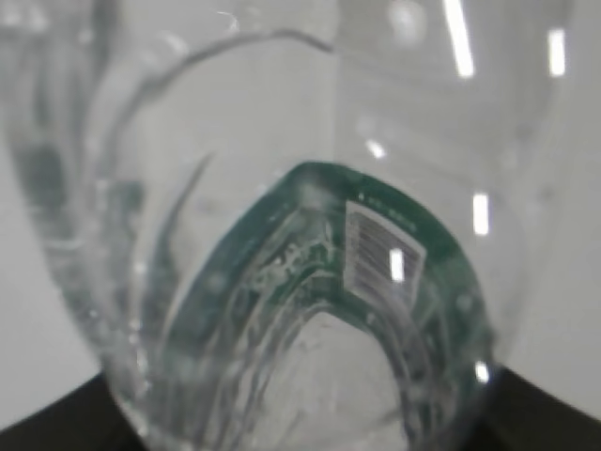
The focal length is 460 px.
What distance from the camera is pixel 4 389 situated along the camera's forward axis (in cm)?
37.1

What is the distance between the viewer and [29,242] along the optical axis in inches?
14.44

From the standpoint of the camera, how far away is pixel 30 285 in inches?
14.68

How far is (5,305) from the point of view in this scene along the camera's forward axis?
1.184 feet

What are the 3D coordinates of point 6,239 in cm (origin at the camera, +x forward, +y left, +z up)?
(35.2, 22.5, -2.3)

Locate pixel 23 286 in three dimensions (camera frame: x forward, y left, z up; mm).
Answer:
(371, 223, -62)

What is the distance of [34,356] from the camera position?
14.58 inches

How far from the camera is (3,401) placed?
14.57 inches

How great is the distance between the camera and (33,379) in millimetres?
370

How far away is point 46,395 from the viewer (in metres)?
0.371

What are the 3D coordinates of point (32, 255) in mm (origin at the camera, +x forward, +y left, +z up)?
(368, 214, -37)

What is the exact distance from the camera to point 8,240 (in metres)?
0.354
